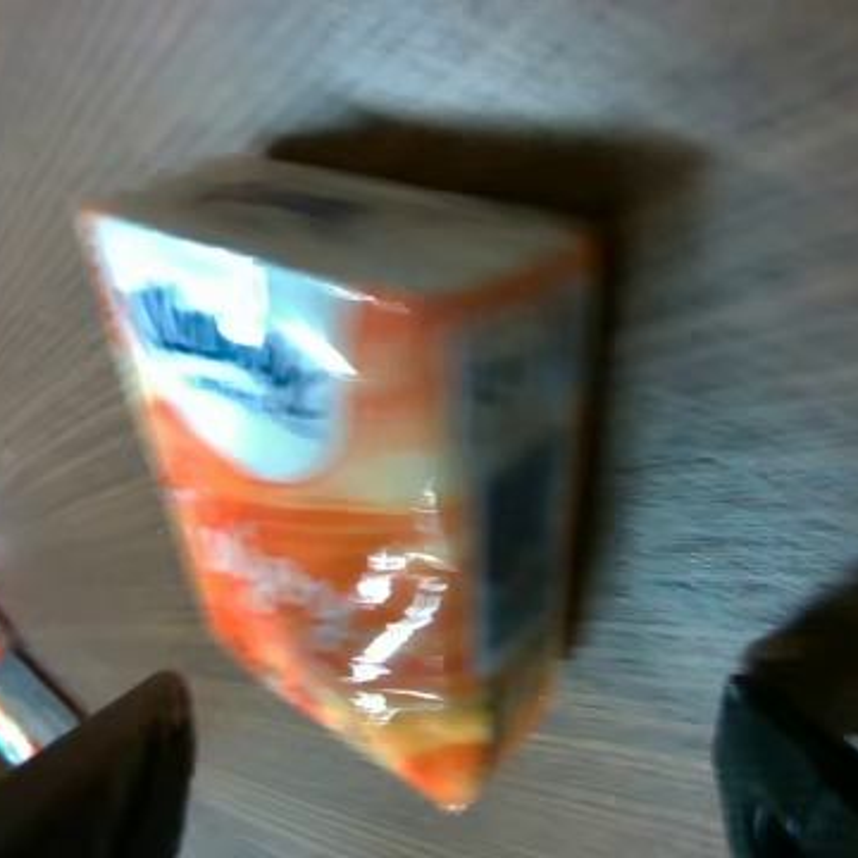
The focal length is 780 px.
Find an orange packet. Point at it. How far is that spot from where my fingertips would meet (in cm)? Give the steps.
Where the fingertips would meet: at (453, 711), depth ~ 9.5 cm
Orange packet: at (349, 313), depth ~ 6.4 cm
Forward = object depth - fingertip depth = 6.4 - 9.5 = -3.1 cm
Right of the fingertips ~ -0.9 cm
Down from the fingertips ~ -4.4 cm
Straight-line distance = sqrt(forward**2 + right**2 + down**2) = sqrt((-3.1)**2 + (-0.9)**2 + (-4.4)**2) = 5.5 cm
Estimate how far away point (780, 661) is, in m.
0.091
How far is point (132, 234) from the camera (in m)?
0.079
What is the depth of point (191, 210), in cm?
7.9
